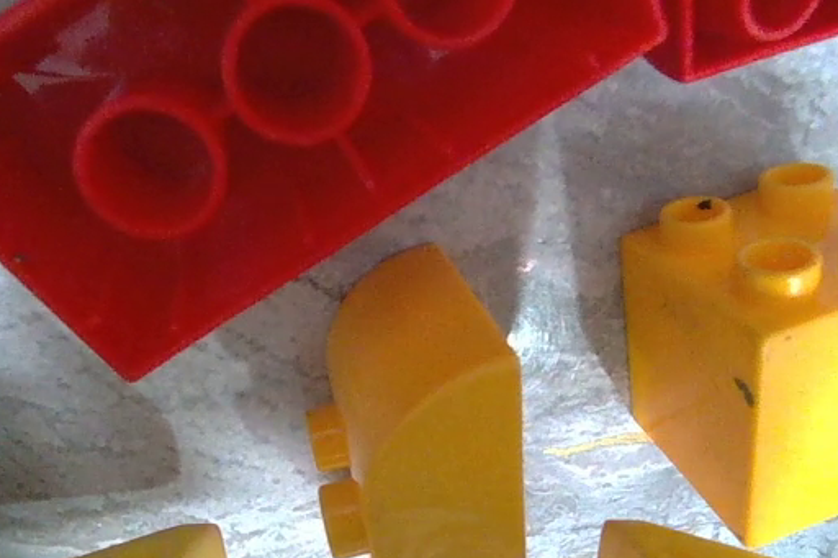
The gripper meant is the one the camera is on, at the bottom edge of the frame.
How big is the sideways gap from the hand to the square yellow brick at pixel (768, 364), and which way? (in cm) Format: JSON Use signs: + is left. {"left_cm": -4.1}
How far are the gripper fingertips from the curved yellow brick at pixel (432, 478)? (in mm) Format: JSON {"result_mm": 29}
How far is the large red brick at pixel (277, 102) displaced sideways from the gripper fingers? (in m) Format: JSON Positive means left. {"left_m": 0.013}
